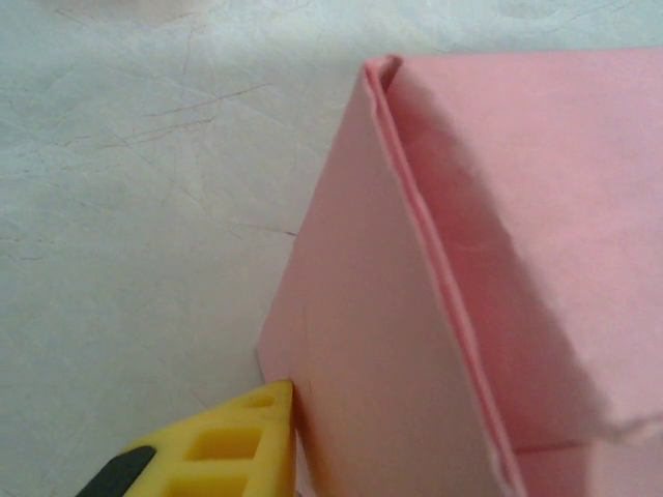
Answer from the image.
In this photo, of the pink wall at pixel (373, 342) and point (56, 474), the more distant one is point (56, 474).
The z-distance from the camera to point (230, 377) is 119 millimetres.
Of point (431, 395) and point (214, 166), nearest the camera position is point (431, 395).
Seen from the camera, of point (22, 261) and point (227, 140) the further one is point (227, 140).
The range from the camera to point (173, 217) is 127 millimetres.
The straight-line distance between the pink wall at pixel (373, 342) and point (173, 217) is 90 millimetres.
